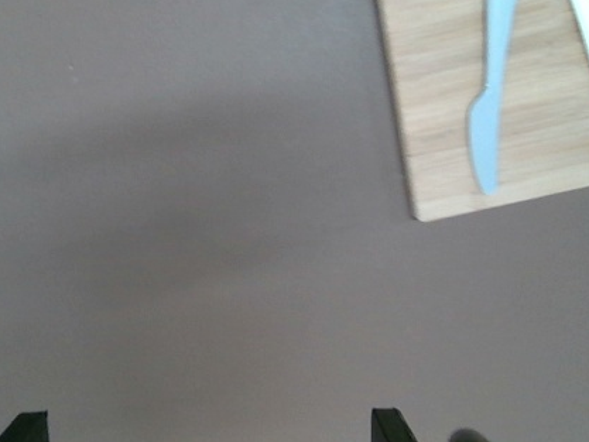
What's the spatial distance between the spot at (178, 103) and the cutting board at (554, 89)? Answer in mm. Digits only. 288
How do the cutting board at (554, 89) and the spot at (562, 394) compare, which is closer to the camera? cutting board at (554, 89)
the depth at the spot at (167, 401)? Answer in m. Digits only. 0.490
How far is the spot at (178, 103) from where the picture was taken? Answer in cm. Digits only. 42.0
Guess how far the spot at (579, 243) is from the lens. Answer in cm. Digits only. 47.6
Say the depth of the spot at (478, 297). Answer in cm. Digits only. 48.3
